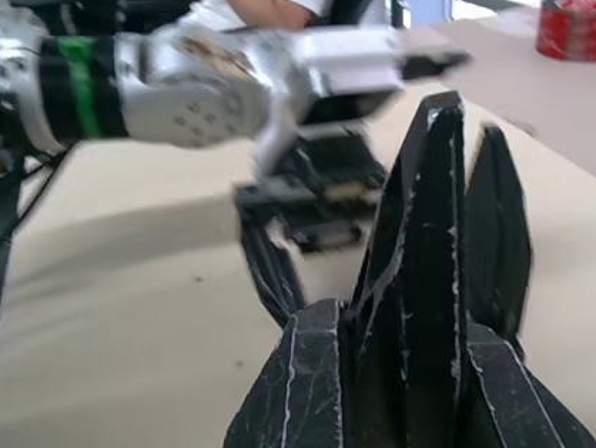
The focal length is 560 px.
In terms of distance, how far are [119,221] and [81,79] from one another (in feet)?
0.362

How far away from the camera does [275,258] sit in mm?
245

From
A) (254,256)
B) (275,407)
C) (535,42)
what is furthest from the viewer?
(535,42)

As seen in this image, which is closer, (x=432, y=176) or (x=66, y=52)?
(x=432, y=176)

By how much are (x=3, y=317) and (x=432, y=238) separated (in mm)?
311

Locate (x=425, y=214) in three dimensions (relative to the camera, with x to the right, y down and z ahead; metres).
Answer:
(0.015, -0.001, 0.066)

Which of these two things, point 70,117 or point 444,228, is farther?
point 70,117

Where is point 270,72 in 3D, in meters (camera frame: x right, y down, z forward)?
(-0.014, -0.081, 0.310)

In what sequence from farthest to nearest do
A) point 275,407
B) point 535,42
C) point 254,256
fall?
point 535,42 → point 254,256 → point 275,407

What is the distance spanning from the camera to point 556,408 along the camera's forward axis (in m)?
0.062

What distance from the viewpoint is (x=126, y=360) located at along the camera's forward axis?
10.95 inches

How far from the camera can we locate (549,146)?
42.5 cm

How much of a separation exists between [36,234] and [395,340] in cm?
37.0

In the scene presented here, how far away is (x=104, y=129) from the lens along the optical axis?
0.323 metres

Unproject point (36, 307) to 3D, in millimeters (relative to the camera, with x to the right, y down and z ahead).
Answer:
(-144, 47, 322)

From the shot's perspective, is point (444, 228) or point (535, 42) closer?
point (444, 228)

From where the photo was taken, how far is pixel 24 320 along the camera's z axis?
0.313 metres

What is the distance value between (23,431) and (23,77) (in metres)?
0.175

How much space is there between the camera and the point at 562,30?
58.3cm

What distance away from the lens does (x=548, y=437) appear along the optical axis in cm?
5.8

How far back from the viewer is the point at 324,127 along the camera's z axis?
0.270 meters

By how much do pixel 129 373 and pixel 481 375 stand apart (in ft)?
0.762

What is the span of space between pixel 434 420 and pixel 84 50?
300 millimetres
